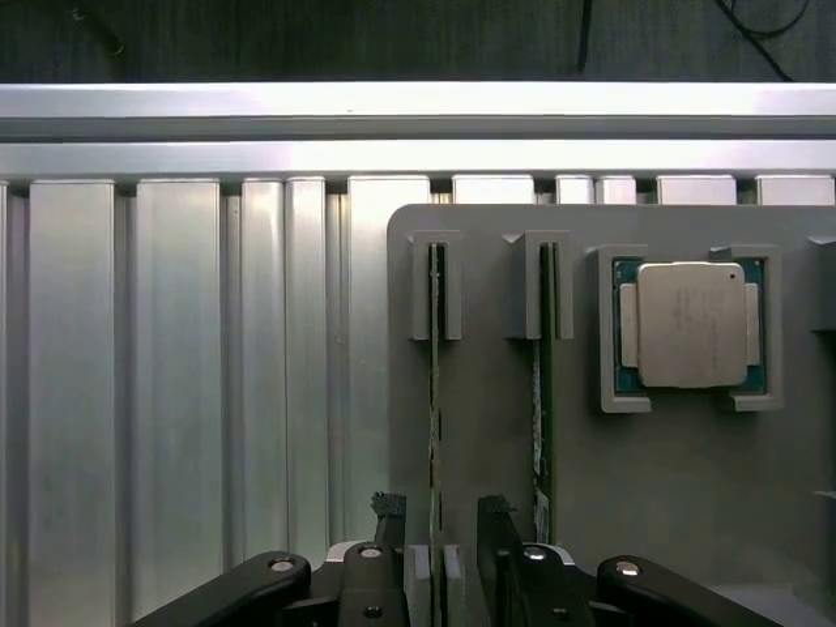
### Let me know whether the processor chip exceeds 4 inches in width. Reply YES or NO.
NO.

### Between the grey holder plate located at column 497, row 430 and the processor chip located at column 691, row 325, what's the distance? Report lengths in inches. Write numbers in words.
Three inches.

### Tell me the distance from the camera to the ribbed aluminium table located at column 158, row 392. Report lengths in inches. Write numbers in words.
Seven inches.

